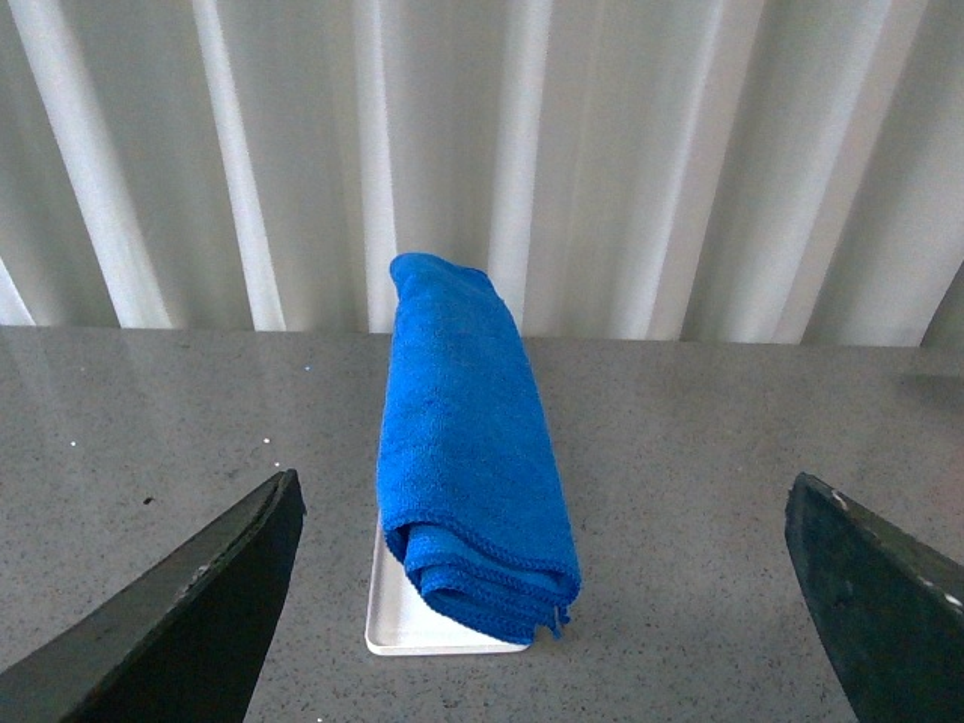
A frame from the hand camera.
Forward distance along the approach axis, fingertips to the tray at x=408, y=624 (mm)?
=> Roughly 178 mm ahead of the tips.
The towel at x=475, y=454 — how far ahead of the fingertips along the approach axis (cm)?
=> About 17.9 cm.
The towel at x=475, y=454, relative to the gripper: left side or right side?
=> That's left.
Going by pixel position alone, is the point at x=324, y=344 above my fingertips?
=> Yes.
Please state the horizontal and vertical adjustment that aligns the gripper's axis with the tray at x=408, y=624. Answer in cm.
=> Aligning the claw with the tray at x=408, y=624 in the tool frame takes 5.6 cm to the left and 26.9 cm down.
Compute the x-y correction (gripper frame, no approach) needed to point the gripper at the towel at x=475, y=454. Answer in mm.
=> Move the gripper 12 mm to the left and 130 mm down.
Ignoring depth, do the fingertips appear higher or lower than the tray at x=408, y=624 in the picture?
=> The fingertips are higher in the picture.
